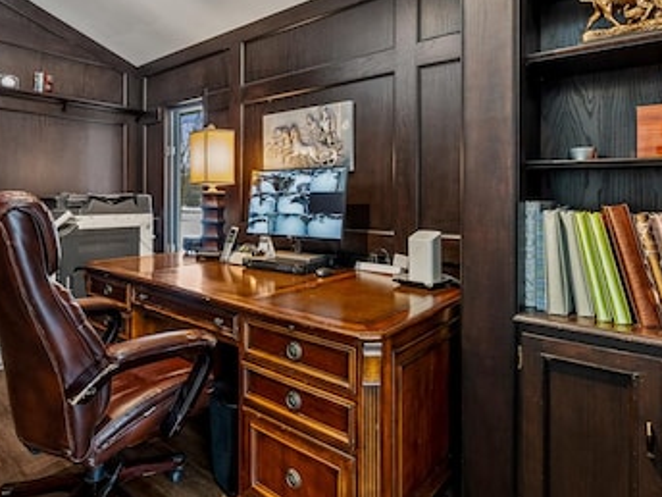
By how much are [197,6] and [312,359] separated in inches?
98.9

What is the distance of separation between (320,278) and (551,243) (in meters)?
0.93

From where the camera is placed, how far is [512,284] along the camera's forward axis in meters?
1.65

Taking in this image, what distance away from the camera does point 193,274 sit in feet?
7.13

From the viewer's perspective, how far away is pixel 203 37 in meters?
3.26

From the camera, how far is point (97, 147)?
147 inches

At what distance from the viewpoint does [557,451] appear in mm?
1659

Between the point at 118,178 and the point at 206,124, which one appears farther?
the point at 118,178

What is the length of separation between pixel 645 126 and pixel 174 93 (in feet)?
10.3

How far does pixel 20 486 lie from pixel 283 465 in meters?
1.04

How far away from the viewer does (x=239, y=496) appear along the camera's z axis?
5.94ft

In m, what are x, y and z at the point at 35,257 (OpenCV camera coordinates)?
(-0.82, 0.02, 1.26)

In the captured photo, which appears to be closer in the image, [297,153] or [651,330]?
[651,330]

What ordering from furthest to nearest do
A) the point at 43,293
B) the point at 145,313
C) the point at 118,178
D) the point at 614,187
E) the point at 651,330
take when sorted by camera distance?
the point at 118,178 → the point at 145,313 → the point at 614,187 → the point at 651,330 → the point at 43,293

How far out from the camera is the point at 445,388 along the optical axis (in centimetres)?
186

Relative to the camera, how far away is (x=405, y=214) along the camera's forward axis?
2415 mm

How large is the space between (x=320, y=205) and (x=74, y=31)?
8.98 ft

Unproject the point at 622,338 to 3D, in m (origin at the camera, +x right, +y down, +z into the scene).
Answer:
(0.81, 0.24, 1.49)

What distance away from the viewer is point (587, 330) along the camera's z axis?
1544 mm

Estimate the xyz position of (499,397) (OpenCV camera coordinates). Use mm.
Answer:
(537, 475, 1712)

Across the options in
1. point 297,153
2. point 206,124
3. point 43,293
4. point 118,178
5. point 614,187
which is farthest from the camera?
point 118,178

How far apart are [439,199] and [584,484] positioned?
119 centimetres
